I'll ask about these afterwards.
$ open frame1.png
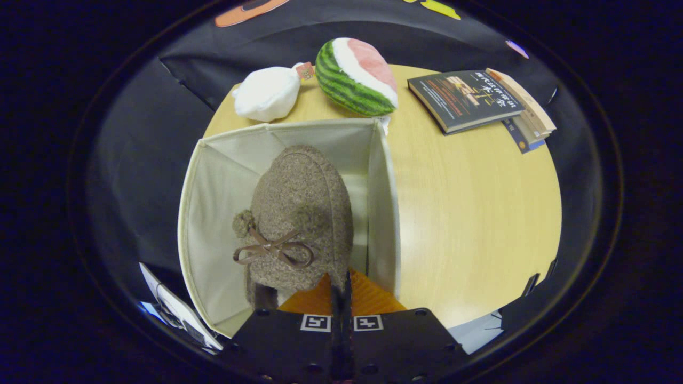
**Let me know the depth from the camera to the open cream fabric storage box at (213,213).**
16.0 centimetres

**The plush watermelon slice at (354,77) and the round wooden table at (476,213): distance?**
34.2 centimetres

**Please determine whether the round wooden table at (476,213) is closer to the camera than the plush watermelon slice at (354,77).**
no

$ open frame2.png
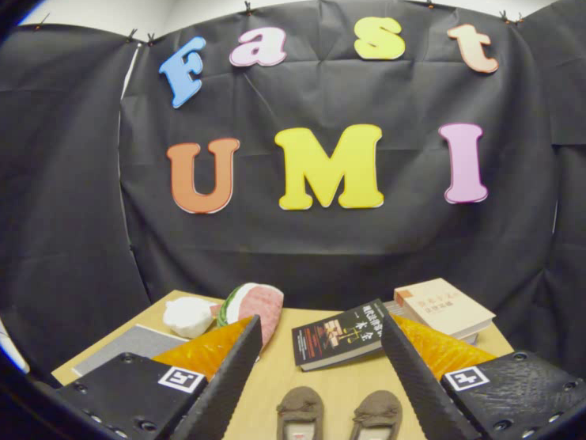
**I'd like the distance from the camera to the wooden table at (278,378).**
48.4 centimetres

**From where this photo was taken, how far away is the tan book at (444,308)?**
49.5 centimetres

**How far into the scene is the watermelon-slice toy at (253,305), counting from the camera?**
64.6 centimetres

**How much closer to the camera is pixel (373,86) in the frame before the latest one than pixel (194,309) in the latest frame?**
44.6 centimetres

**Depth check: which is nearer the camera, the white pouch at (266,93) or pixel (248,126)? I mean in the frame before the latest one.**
the white pouch at (266,93)

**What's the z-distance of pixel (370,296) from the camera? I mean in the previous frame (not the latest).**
9.4 centimetres

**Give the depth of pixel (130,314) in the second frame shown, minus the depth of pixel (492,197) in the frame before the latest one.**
76.1 centimetres

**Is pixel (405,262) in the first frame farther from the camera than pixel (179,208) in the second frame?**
no

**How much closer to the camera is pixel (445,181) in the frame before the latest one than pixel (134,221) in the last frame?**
79.1 centimetres

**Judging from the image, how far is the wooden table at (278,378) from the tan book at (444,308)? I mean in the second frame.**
43.5 centimetres

